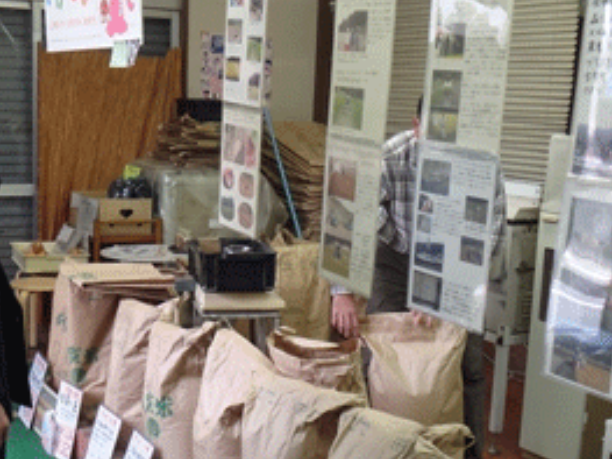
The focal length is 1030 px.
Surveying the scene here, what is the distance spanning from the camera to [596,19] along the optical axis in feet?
7.50

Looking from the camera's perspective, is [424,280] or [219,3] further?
[219,3]

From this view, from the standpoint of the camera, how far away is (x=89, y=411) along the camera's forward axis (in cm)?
412

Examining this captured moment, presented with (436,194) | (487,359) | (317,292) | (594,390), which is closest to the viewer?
(594,390)

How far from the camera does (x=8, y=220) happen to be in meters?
6.95

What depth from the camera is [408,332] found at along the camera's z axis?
11.8 ft

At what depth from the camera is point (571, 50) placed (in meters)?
5.21

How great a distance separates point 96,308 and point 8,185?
3083mm

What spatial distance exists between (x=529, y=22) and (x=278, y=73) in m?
2.48

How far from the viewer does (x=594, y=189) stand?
2317mm

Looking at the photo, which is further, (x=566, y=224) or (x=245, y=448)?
(x=245, y=448)

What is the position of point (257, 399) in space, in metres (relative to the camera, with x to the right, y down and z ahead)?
(-0.14, 0.48, 2.87)

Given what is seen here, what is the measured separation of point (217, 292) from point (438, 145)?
4.52 feet

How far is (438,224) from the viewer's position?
2805 mm

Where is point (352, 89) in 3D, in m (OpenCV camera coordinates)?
(0.14, -0.41, 3.16)

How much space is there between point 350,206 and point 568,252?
0.95m

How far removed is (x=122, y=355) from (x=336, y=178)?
3.55 ft

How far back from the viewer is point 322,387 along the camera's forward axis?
2.85m

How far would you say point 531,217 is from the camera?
14.6 ft

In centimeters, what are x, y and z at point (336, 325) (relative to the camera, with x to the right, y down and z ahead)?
(12, 37, 399)

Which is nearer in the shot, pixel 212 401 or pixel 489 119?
pixel 489 119

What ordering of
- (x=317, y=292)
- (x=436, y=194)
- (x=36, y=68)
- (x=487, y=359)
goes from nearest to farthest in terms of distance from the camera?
(x=436, y=194), (x=317, y=292), (x=487, y=359), (x=36, y=68)

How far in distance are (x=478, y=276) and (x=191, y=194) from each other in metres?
3.71
